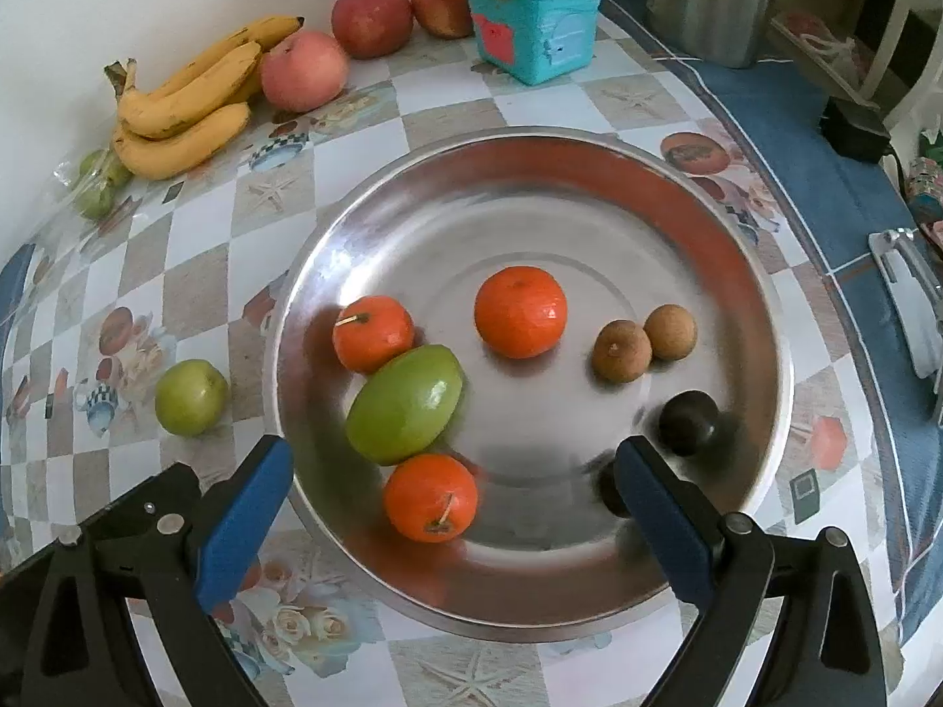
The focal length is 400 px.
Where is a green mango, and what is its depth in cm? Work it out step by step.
Location: (406, 404)
Endpoints: (359, 452), (455, 356)
Span in the image = sqrt((455 - 359)^2 + (452 - 356)^2) = 136 px
Real span ≈ 5.4 cm
Distance = focal length * real span / span in the image = 400 * 5.4 / 136 = 15.9 cm
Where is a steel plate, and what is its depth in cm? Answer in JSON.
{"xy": [682, 191], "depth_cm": 16.3}
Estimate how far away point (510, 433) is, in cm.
16.7
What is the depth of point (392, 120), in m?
0.25
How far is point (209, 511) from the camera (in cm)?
6.7
